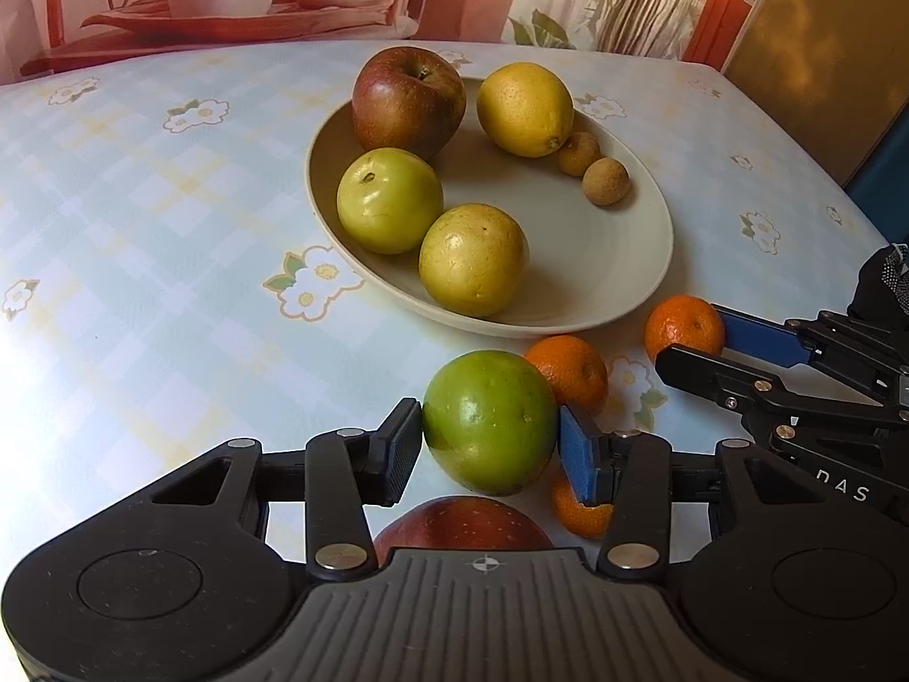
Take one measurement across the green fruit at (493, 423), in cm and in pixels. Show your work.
Physical span ~ 3.9 cm
Endpoints: (423, 423), (557, 423)
Span in the image = 557 - 423 = 134 px
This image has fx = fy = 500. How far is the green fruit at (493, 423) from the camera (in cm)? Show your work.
Distance from the camera = focal length * physical span / span in the image = 500 * 3.9 / 134 = 14.6 cm
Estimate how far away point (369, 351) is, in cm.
20.0
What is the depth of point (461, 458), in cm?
13.3
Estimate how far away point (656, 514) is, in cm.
7.0
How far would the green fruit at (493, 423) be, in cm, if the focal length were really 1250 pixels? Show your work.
Distance from the camera = focal length * physical span / span in the image = 1250 * 3.9 / 134 = 36.4 cm
